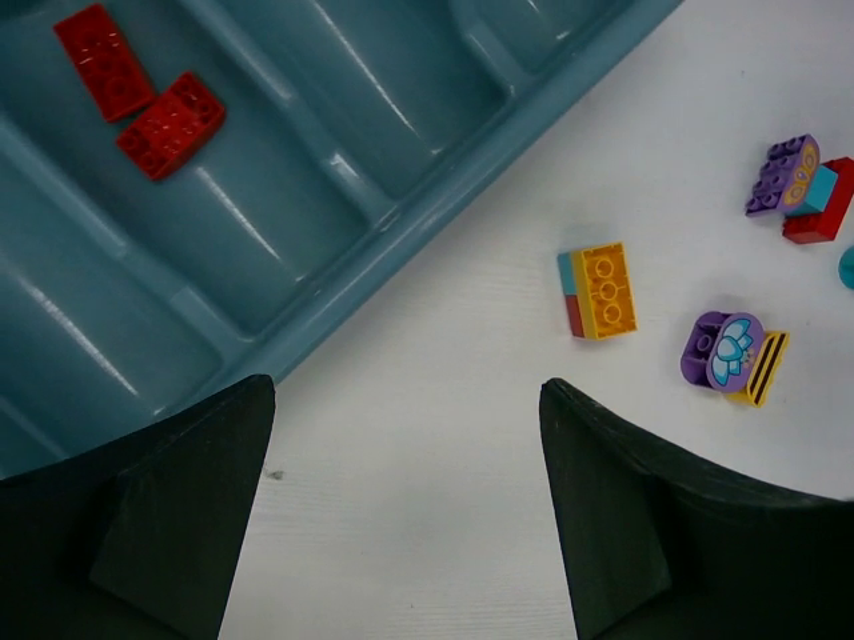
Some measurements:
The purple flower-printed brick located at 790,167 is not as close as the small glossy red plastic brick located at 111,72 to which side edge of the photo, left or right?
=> left
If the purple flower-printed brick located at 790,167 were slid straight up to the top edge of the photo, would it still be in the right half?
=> yes
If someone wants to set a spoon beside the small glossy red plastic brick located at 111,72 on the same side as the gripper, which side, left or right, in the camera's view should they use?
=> right
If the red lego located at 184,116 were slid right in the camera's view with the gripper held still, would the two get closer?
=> yes
